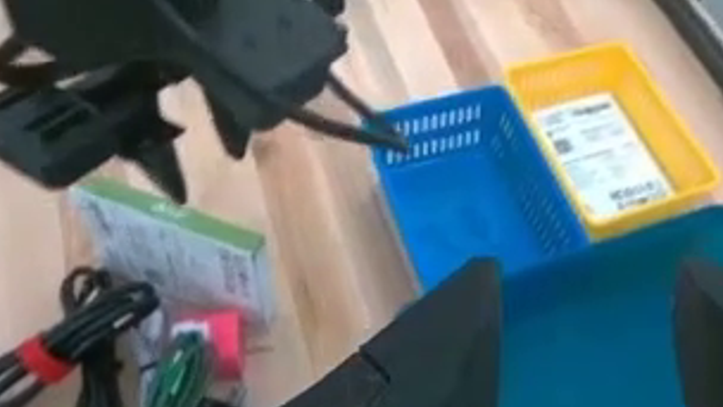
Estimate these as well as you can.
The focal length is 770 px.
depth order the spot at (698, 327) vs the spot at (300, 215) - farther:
The spot at (300, 215)
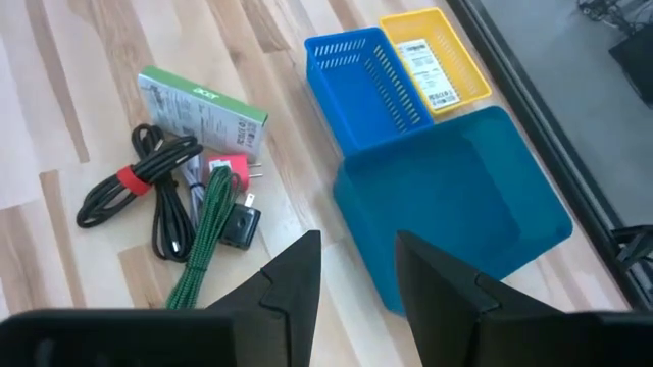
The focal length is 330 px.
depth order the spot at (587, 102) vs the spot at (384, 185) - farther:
The spot at (587, 102)
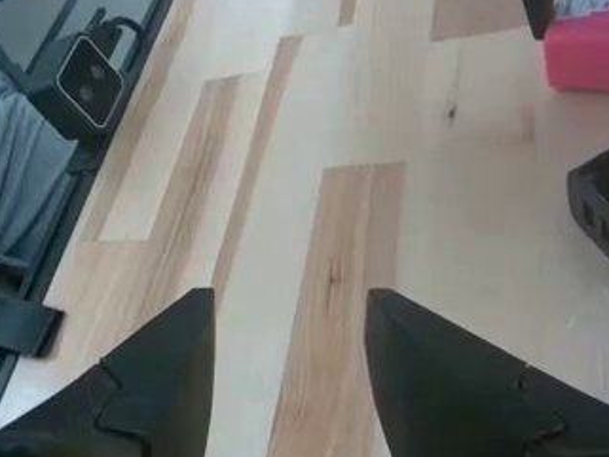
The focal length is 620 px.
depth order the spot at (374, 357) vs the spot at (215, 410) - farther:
The spot at (215, 410)
